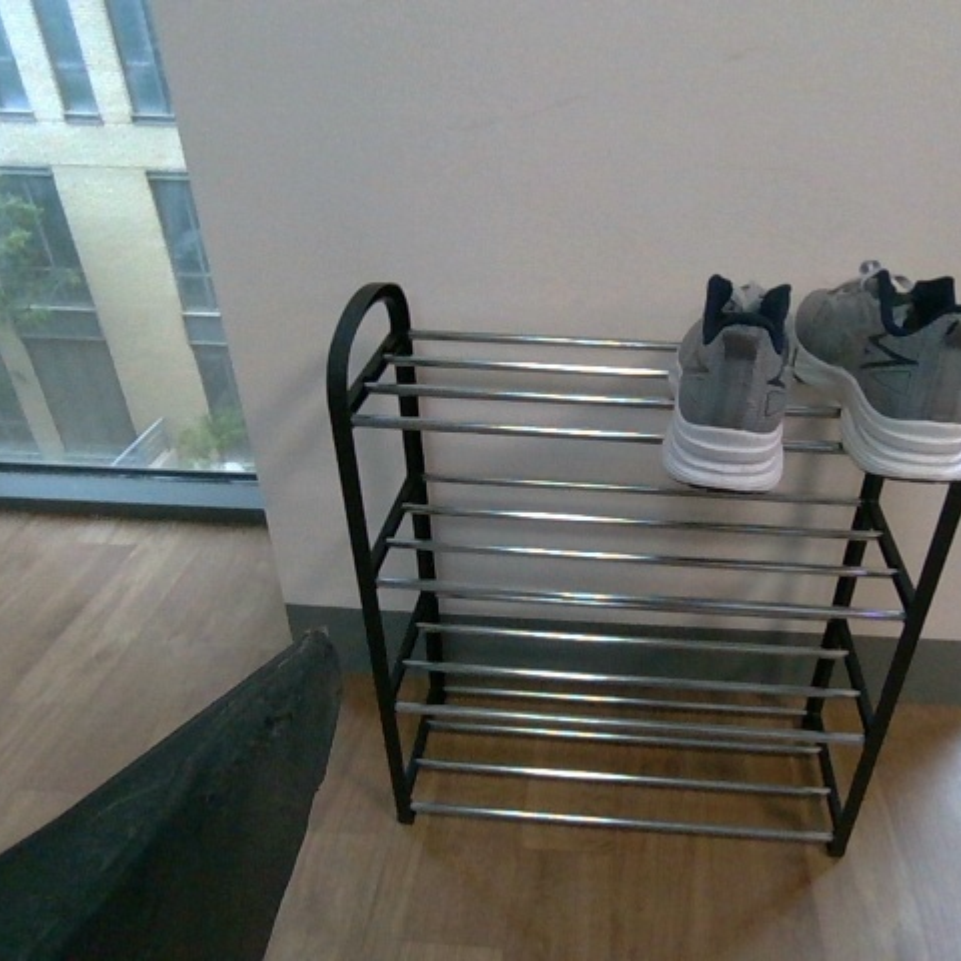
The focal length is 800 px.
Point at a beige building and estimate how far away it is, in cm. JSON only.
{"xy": [91, 169], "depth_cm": 102.0}
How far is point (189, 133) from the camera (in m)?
0.661
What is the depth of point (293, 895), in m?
0.790
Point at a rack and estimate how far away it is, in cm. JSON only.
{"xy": [571, 711], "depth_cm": 96.4}
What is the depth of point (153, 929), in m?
0.066
